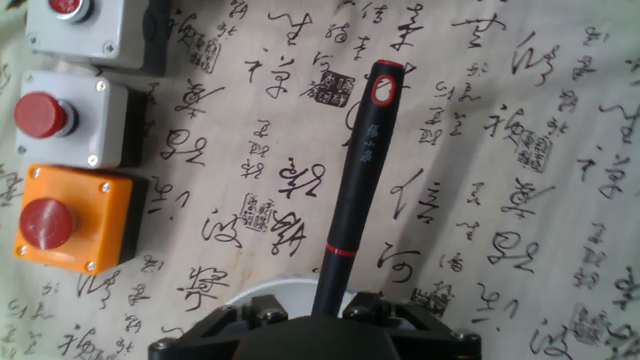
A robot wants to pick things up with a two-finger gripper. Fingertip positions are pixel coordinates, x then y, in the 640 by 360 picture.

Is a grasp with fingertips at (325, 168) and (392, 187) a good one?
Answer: Yes

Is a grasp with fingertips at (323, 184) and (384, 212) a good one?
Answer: Yes

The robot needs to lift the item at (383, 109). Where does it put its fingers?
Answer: [[323, 186], [386, 204]]

